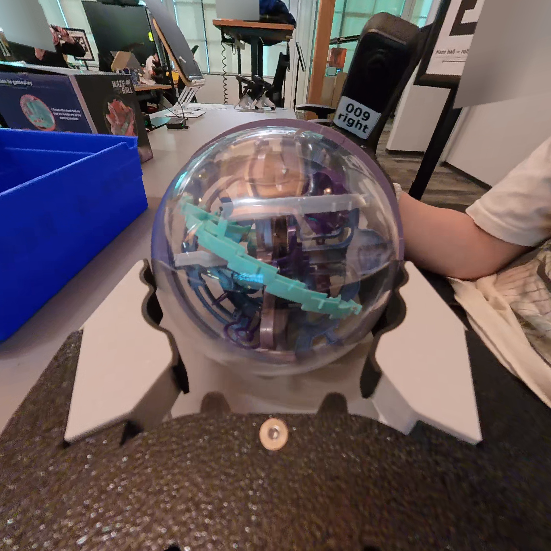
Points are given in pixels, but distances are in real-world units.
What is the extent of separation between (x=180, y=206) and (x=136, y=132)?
0.579 m

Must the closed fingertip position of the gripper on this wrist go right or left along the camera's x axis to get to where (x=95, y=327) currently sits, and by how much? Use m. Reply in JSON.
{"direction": "left", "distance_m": 0.063}

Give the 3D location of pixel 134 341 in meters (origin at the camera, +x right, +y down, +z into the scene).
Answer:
(-0.046, 0.022, 0.076)

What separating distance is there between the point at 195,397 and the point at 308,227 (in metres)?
0.147

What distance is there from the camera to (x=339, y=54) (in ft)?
15.601

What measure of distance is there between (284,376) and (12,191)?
25.9cm

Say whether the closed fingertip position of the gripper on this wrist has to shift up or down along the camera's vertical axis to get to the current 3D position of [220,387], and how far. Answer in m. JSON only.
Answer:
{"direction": "down", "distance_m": 0.099}

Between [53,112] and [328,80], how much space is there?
18.645ft

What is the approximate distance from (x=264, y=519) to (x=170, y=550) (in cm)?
1.6

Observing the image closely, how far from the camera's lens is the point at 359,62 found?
0.184m

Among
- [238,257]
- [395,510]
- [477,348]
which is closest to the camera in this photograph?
[395,510]

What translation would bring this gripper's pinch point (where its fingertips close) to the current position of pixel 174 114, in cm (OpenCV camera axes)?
(-51.4, -80.0, 102.0)

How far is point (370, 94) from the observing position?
0.655 feet

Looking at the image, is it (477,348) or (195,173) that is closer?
(477,348)

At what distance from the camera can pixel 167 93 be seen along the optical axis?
356.5cm

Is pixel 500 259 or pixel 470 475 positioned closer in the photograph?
pixel 470 475

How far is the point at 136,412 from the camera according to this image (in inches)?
2.27

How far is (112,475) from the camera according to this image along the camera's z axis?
4.4 centimetres

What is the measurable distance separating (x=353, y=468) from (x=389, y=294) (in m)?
0.091

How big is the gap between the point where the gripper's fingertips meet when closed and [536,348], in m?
0.321

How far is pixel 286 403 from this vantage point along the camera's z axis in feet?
0.553

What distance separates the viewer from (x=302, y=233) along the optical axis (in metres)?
0.109

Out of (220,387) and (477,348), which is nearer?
(477,348)

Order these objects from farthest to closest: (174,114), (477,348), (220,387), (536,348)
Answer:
(174,114), (536,348), (220,387), (477,348)

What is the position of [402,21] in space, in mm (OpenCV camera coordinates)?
(91, -181, 165)

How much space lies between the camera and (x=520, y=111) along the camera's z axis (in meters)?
2.350

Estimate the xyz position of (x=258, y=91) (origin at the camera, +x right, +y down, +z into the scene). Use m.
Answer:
(-0.107, -1.193, 1.495)
